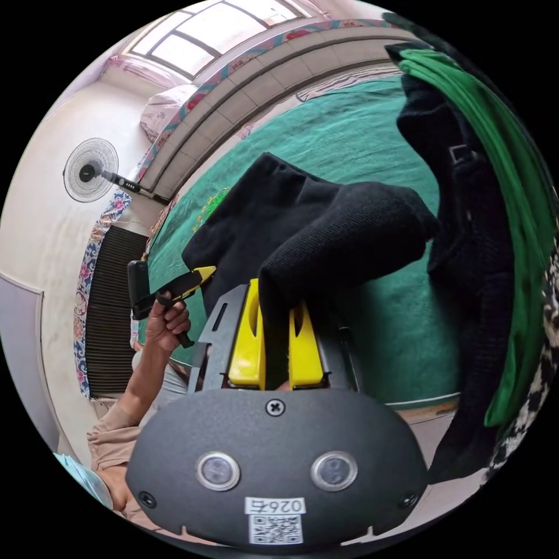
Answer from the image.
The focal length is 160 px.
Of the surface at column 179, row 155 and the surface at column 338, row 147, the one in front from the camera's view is the surface at column 338, row 147.
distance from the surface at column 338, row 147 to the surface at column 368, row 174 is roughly 9.9 inches
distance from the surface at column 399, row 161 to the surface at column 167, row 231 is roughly 92.2 inches
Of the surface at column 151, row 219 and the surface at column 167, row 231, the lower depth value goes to the surface at column 167, row 231.
